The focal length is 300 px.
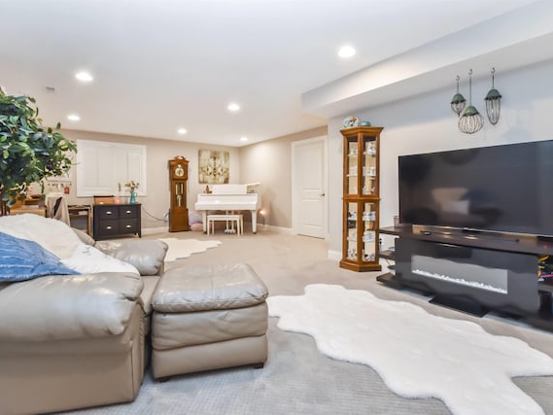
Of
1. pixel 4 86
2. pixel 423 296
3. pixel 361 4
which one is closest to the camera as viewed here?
pixel 361 4

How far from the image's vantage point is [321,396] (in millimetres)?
1444

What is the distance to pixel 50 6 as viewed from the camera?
2.07m

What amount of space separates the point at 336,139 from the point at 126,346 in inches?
143

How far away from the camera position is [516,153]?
232 centimetres

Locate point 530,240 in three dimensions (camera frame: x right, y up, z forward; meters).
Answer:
(1.93, -0.25, 2.28)

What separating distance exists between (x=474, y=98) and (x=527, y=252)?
1.52m

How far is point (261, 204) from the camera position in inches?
295

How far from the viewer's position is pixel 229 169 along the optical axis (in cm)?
809

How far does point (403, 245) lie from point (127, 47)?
10.2 ft

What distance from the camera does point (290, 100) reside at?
4.16 metres

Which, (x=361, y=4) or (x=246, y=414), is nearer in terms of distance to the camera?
(x=246, y=414)

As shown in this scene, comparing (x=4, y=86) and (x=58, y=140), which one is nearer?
(x=58, y=140)

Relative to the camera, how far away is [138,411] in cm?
134

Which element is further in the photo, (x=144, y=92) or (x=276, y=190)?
(x=276, y=190)

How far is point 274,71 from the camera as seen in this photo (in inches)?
125

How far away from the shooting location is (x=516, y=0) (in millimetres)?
2012

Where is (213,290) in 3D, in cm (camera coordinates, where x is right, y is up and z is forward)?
(-33, -43, 156)

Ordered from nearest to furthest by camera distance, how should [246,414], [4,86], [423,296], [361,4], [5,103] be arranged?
[246,414] < [5,103] < [361,4] < [423,296] < [4,86]

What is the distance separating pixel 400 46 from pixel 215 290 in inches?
101

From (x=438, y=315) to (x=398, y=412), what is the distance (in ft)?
4.16

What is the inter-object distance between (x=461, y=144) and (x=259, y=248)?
328 cm

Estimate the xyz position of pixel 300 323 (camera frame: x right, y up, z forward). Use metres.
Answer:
(0.18, -0.85, 2.22)
